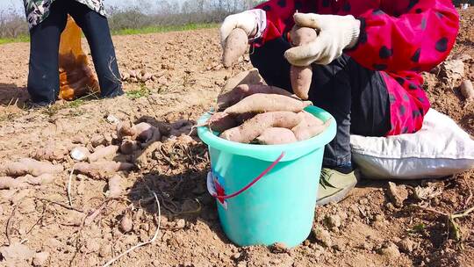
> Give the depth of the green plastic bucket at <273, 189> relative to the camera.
154.0 centimetres.
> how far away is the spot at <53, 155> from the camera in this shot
197.3 centimetres.
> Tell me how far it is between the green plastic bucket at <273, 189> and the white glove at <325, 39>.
34.4 centimetres.
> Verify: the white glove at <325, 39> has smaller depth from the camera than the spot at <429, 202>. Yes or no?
Yes.
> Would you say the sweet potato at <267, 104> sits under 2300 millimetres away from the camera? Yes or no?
Yes.
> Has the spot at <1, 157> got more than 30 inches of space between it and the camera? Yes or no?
Yes.
